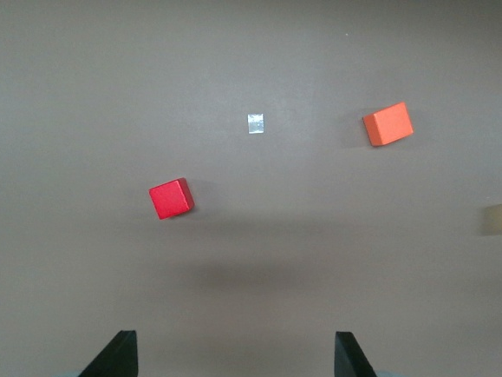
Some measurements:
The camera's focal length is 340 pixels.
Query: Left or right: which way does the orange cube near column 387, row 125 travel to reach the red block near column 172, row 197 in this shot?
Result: Left
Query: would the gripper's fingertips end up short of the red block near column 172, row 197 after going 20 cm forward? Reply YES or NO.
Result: YES
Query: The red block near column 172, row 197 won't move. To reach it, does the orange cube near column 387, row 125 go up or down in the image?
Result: Down
